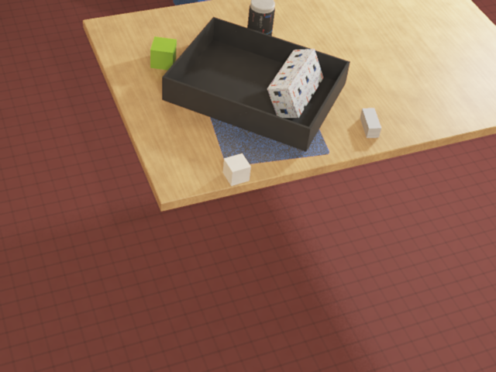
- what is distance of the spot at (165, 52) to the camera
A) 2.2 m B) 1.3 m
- A)
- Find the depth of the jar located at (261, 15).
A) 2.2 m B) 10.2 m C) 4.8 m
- A)
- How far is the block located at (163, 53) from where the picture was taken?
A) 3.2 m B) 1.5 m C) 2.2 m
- C)
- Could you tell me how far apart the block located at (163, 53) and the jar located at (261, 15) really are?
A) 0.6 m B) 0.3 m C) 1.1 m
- B)
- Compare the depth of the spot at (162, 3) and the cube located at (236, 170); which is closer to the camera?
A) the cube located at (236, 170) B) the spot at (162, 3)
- A)
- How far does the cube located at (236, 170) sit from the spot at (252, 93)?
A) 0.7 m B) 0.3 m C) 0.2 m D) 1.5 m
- B)
